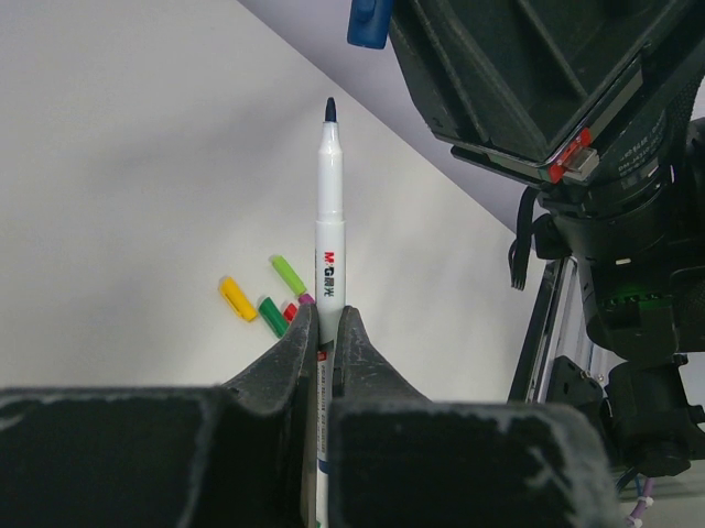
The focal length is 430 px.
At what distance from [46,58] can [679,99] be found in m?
0.503

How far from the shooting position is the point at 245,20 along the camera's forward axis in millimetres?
590

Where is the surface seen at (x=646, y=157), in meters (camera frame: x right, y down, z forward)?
(0.120, -0.044, 0.173)

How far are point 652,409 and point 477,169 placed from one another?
0.390m

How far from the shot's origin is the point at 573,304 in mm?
591

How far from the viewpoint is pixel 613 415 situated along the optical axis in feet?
1.256

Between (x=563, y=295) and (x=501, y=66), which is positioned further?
(x=563, y=295)

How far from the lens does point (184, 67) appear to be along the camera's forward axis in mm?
488

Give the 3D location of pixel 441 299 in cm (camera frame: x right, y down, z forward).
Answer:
(10.1, 3.7, 48.5)

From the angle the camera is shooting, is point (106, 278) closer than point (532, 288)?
Yes

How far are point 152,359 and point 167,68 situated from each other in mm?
334

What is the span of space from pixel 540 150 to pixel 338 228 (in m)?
0.067

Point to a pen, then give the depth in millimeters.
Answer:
(328, 210), 130 millimeters

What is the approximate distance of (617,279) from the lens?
9.23 inches

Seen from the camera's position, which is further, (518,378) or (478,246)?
(478,246)

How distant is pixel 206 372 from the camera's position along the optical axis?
1.080 feet

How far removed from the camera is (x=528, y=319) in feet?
1.760

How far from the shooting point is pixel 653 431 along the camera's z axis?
1.130 ft
